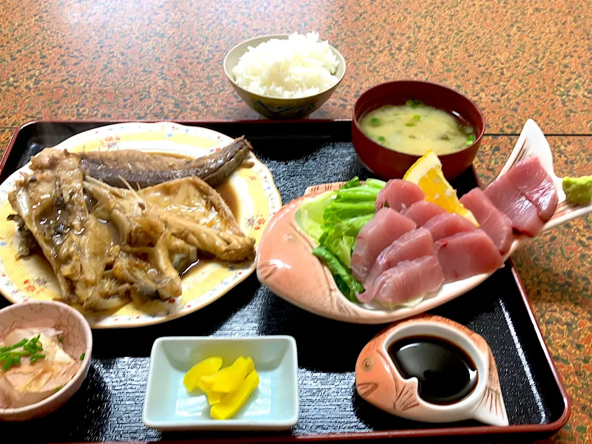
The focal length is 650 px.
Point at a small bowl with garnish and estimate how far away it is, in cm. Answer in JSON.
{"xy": [222, 384], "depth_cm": 42.1}
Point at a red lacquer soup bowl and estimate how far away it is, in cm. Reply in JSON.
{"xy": [428, 96], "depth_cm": 62.1}
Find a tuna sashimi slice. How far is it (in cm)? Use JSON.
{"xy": [406, 282], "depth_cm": 45.9}
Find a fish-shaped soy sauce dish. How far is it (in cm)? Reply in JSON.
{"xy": [431, 372], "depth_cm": 43.9}
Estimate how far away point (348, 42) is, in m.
0.832
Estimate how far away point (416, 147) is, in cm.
58.6
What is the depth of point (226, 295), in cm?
50.9
